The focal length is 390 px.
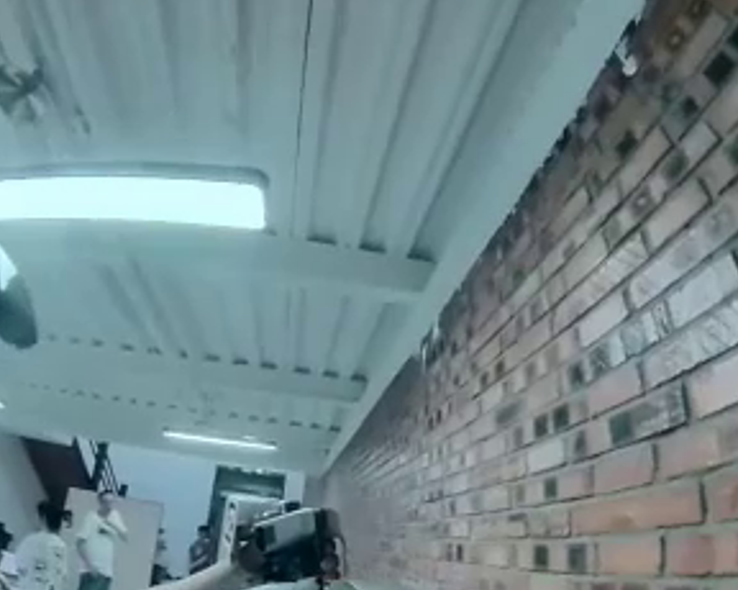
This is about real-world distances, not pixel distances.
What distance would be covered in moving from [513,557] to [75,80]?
1894 millimetres

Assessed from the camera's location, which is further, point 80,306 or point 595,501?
point 80,306

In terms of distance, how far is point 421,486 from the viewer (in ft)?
4.043

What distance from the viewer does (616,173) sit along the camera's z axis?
63.2 centimetres

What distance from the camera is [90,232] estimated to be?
1600mm

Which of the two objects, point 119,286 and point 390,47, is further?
point 119,286

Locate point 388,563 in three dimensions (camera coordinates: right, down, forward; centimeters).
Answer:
(10.7, 108.5, 134.4)

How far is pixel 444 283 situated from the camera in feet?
4.702

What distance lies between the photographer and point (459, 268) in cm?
130.4

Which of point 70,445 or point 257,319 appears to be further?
point 70,445

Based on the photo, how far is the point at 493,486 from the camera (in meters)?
0.799

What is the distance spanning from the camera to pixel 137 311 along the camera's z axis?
2342 millimetres

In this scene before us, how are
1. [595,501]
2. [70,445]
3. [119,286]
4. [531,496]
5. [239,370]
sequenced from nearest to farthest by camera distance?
1. [595,501]
2. [531,496]
3. [119,286]
4. [239,370]
5. [70,445]

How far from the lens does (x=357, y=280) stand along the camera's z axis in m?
1.766

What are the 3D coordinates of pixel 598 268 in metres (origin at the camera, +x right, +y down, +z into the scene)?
(0.393, -0.058, 0.641)

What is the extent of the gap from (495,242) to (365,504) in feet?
5.380

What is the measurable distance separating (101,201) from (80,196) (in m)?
0.069

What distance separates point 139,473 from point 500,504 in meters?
6.134

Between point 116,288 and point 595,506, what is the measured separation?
2543 millimetres

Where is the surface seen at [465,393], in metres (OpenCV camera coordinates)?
(0.278, 0.273, 1.072)

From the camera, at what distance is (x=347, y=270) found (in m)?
1.780

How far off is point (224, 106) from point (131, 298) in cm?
155.0

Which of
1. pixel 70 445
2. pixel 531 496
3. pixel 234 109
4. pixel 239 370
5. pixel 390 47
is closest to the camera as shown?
pixel 531 496
